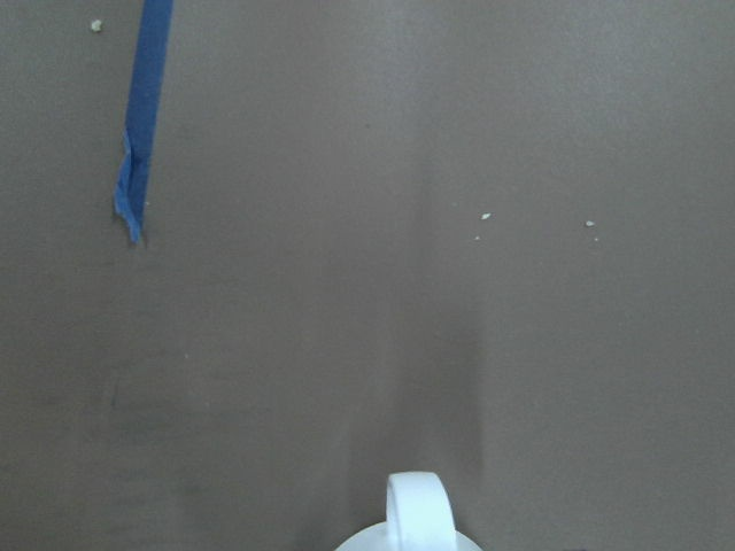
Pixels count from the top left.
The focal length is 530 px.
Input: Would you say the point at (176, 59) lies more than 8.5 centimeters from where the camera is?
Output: yes
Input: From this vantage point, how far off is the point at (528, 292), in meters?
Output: 0.188 meters
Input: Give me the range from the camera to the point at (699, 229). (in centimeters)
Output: 19.4 centimeters
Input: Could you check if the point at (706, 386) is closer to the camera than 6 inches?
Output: no
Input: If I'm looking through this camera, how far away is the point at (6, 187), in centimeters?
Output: 18.1 centimeters
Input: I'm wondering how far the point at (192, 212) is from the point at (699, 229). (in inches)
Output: 7.2 inches
